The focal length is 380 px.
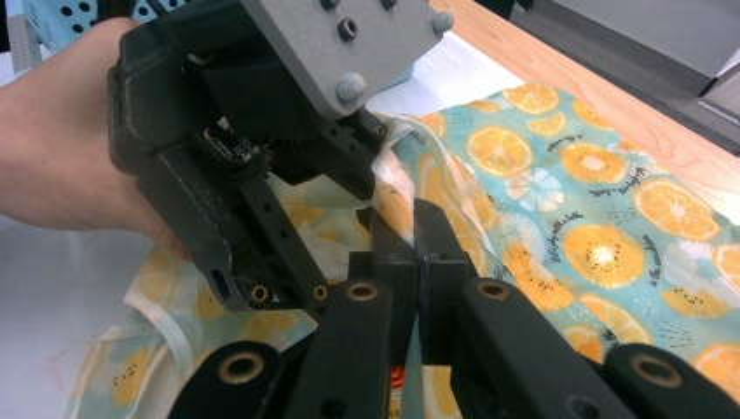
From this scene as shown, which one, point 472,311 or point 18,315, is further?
point 18,315

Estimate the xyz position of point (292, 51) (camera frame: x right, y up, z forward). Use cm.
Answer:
(-1.2, 2.6, 6.1)

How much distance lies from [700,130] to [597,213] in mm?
1323

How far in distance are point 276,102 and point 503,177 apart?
0.239 metres

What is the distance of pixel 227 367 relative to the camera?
70 millimetres

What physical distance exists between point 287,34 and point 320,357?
56mm

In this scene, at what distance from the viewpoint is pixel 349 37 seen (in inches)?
2.67

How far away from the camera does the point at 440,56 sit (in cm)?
38.3

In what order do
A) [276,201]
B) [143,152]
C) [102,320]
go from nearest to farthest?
[143,152] → [276,201] → [102,320]

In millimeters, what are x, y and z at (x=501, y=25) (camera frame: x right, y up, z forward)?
(158, 220, 447)

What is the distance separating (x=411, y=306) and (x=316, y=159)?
78mm

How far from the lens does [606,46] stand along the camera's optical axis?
4.791ft

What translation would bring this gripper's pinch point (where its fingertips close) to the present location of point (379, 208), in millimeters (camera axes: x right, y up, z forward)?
(-5, 9, 20)

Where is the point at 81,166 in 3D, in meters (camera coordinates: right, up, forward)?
(-0.091, 0.014, 0.120)

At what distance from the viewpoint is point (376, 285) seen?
3.64 inches

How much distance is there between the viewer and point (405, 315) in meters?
0.104

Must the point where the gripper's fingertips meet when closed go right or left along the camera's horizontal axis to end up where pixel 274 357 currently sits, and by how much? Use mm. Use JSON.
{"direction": "left", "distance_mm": 27}

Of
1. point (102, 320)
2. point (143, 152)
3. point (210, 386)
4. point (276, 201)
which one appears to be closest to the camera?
point (210, 386)

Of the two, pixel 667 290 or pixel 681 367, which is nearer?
pixel 681 367

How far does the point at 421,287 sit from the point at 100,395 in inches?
7.90

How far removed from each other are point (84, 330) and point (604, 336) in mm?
304

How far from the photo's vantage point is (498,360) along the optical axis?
70 millimetres

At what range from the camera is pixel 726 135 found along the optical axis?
1184mm

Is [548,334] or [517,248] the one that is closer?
[548,334]

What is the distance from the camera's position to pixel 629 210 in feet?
0.864

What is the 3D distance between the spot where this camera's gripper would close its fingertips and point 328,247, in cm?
12.9

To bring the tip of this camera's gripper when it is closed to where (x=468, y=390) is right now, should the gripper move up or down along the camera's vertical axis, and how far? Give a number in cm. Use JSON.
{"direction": "down", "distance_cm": 3.3}
